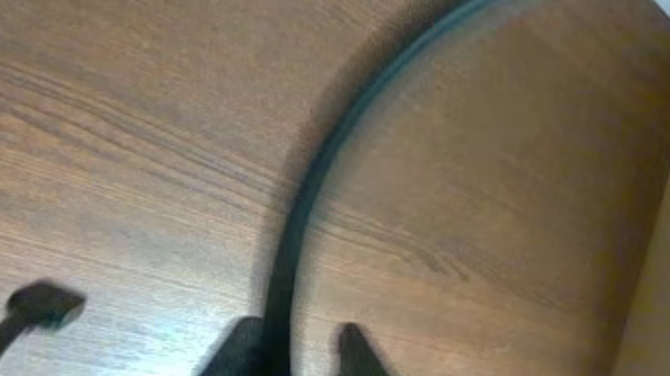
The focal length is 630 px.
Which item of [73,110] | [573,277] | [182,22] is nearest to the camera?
[73,110]

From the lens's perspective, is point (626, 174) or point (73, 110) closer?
point (73, 110)

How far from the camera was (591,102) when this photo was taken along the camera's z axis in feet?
2.542

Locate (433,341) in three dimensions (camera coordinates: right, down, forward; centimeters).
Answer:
(10.0, 15.6, 67.0)

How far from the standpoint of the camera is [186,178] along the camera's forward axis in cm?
46.1

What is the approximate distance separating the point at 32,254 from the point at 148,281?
0.086 m

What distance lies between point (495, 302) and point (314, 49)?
0.375m

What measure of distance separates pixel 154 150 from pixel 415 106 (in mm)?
258

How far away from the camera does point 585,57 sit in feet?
2.459

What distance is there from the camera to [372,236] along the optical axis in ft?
1.933

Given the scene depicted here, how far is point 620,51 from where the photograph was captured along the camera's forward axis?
31.35 inches

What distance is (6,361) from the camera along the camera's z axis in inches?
16.13

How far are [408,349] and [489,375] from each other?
14.9cm

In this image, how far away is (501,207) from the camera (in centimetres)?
70.1

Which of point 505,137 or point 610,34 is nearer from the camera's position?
point 505,137

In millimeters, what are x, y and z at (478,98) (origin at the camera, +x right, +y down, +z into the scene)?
(145, -92, 644)

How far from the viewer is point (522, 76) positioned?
68.3cm

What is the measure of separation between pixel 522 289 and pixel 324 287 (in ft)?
0.976

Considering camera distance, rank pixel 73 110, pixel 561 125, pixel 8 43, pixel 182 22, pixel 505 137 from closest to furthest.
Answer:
pixel 8 43 < pixel 73 110 < pixel 182 22 < pixel 505 137 < pixel 561 125

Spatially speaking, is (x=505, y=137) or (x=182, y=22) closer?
(x=182, y=22)

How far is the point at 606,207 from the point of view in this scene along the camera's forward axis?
2.753 ft

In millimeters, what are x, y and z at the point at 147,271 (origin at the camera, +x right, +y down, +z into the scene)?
(-136, 60, 458)

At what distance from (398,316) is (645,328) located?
0.472 m
